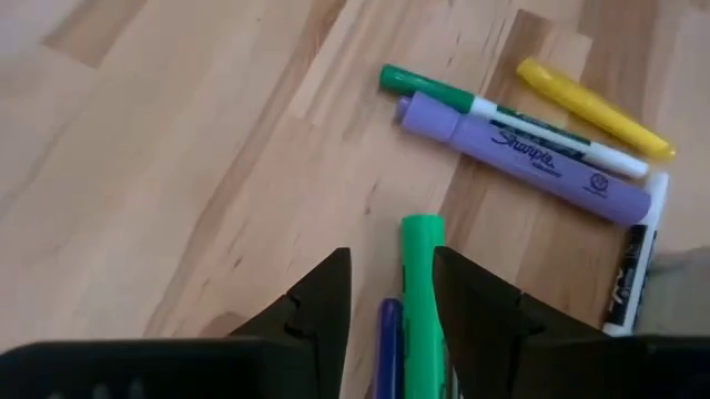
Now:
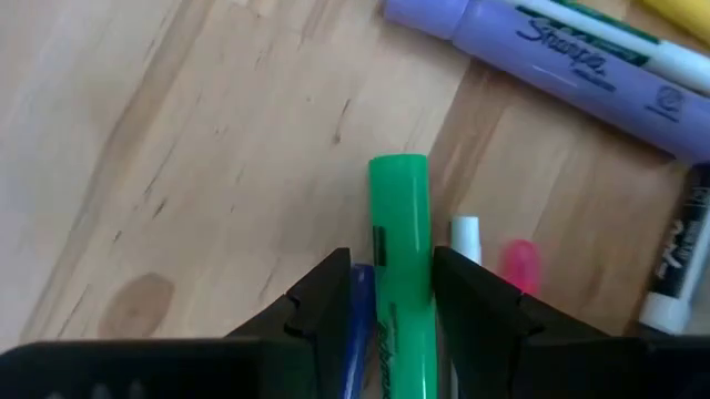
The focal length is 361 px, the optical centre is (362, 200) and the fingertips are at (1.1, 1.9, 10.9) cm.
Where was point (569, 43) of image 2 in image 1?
[528, 146]
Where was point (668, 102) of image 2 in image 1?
[598, 184]
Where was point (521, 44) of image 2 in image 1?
[495, 147]
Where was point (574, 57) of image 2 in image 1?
[531, 154]
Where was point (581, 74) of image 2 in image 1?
[538, 166]
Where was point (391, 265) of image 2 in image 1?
[409, 292]
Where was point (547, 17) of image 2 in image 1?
[511, 127]
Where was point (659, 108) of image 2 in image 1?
[593, 188]
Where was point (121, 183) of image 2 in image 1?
[210, 245]
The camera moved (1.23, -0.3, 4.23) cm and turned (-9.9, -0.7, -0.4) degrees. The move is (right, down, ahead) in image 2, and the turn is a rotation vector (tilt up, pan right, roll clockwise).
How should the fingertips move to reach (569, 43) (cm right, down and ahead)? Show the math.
In image 1: (528, 146)
Lens distortion: small
With the camera's turn undone = (528, 146) rotated by (9.9, 0.7, 0.4) degrees = (541, 81)
Shift in y = 81 - 43 = 38 px
Pixels from centre = 81 - 200 = -119 px
Depth = (focal length * move down - pixels from centre * move ahead) / shift = (361 * (-0.3) - (-119) * 4.23) / 38 = (-108.3 - (-503.37)) / 38 = 395.07 / 38 = 10.4 cm
Right of the camera = (x - centre x) * depth / focal length = (569 - 362) * 10.4 / 361 = 6.0 cm
Down from the camera = (y - centre y) * depth / focal length = (43 - 200) * 10.4 / 361 = -4.5 cm
Offset = (right, down, depth) - fingertips = (6.0, -4.5, 10.4) - (1.1, 1.9, 10.9) = (4.9, -6.4, -0.5) cm
Between the fingers? no
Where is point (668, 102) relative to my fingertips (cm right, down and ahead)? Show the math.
In image 1: (598, 184)
Lens distortion: small
With the camera's turn undone = (598, 184) rotated by (9.9, 0.7, 0.4) degrees = (610, 122)
Shift in x = 610 - 668 = -58 px
Pixels from centre = 610 - 362 = 248 px
Depth = (focal length * move right - pixels from centre * move ahead) / shift = (361 * 1.23 - 248 * 4.23) / (-58) = (444.03 - 1049.04) / (-58) = -605.01 / (-58) = 10.4 cm
Right of the camera = (x - centre x) * depth / focal length = (668 - 362) * 10.4 / 361 = 8.8 cm
Down from the camera = (y - centre y) * depth / focal length = (102 - 200) * 10.4 / 361 = -2.8 cm
Offset = (right, down, depth) - fingertips = (8.8, -2.8, 10.4) - (1.1, 1.9, 10.9) = (7.7, -4.7, -0.5) cm
Between the fingers? no
